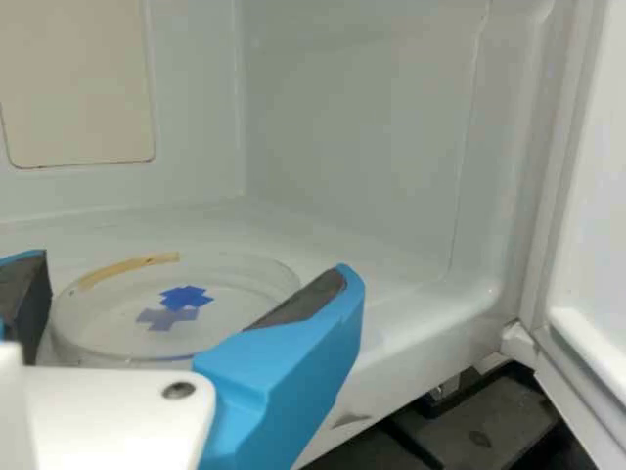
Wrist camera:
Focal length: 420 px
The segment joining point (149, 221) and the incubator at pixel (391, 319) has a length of 225 millimeters.
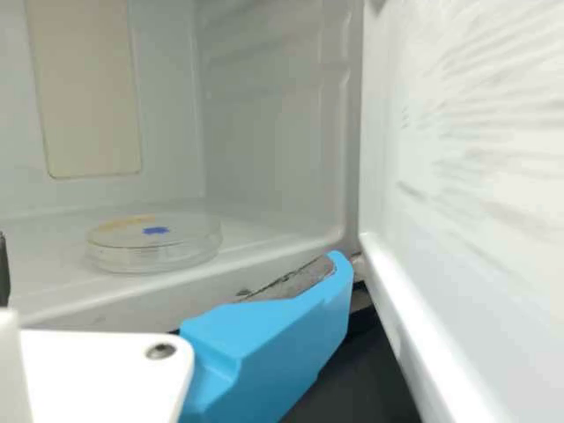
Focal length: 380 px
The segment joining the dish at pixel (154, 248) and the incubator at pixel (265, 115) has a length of 176 millimeters.
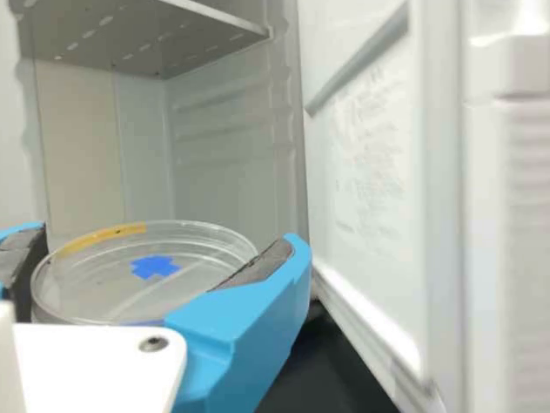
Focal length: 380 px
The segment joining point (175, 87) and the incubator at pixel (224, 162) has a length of 162 millimeters.
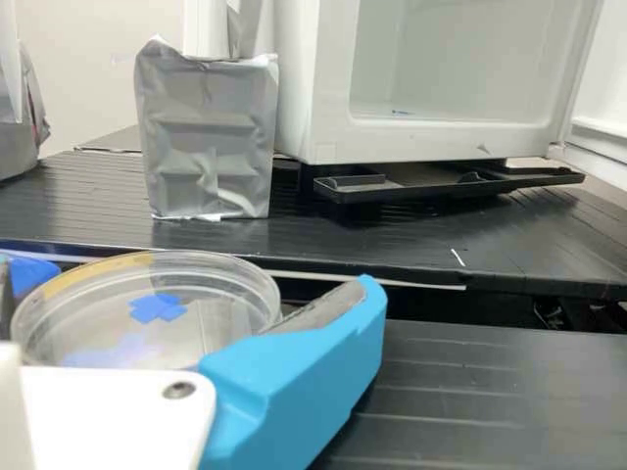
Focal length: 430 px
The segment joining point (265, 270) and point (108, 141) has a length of 417 millimeters.
